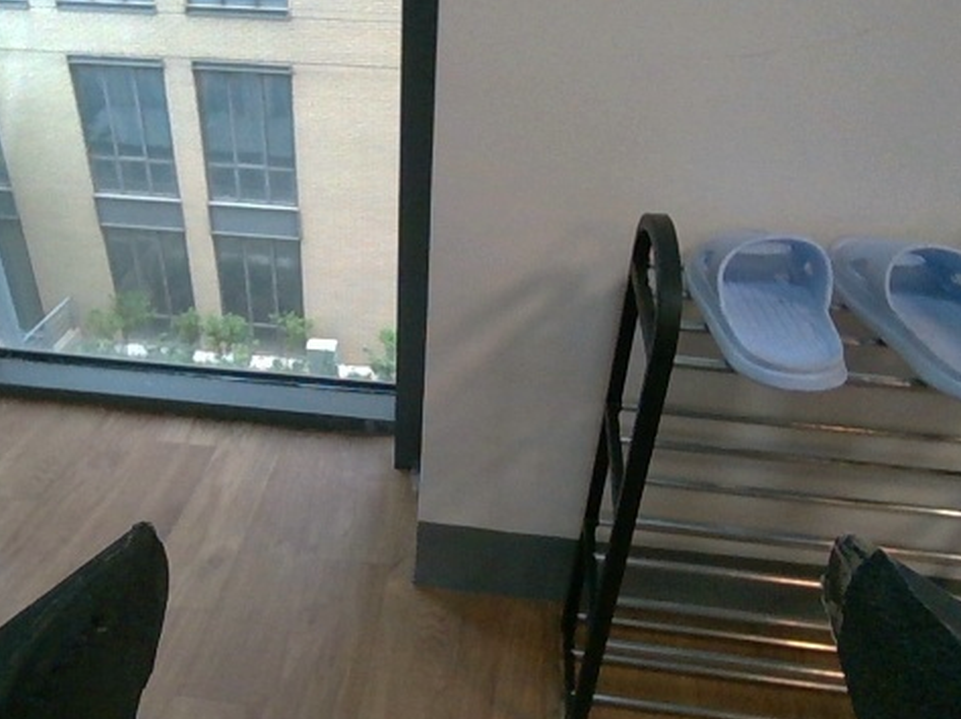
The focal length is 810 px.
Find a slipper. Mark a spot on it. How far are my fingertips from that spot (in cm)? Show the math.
Where the fingertips would meet: pixel (487, 552), depth ≈ 10.2 cm
Slipper: pixel (762, 285), depth ≈ 62.5 cm
Forward = object depth - fingertip depth = 62.5 - 10.2 = 52.3 cm
Right of the fingertips ≈ 25.9 cm
Down from the fingertips ≈ -9.6 cm
Straight-line distance = sqrt(forward^2 + right^2 + down^2) = sqrt(52.3^2 + 25.9^2 + (-9.6)^2) = 59.1 cm
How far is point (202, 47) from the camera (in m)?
1.08
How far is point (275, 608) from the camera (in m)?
1.01
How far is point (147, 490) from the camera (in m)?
1.19
